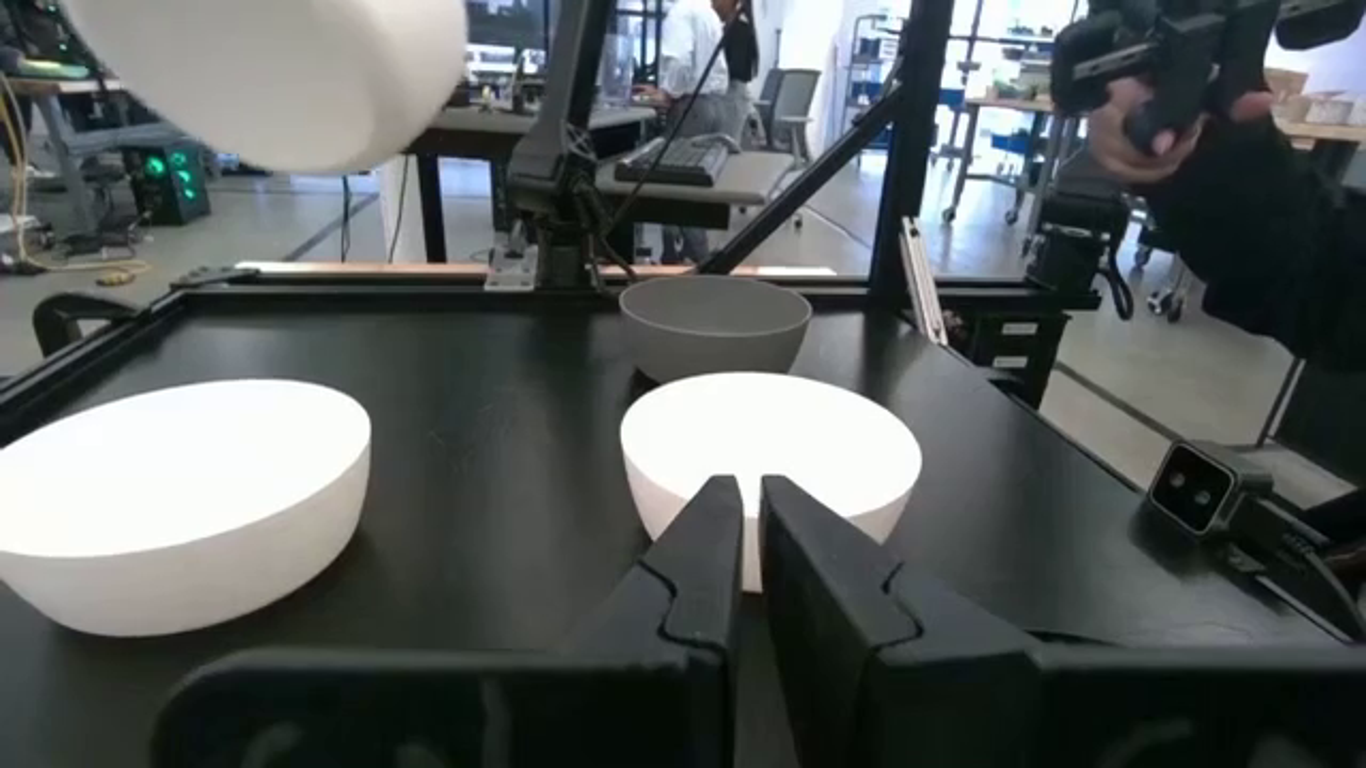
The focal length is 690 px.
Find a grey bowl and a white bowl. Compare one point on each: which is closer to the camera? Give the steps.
Grey bowl: pixel (675, 308), depth: about 62.7 cm
White bowl: pixel (182, 498), depth: about 36.5 cm
Comparison: 36.5 < 62.7
Answer: white bowl
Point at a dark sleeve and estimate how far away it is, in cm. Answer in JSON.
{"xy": [1264, 225], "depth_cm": 46.9}
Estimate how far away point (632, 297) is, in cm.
59.4
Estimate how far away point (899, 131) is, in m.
0.699
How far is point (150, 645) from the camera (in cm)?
29.1
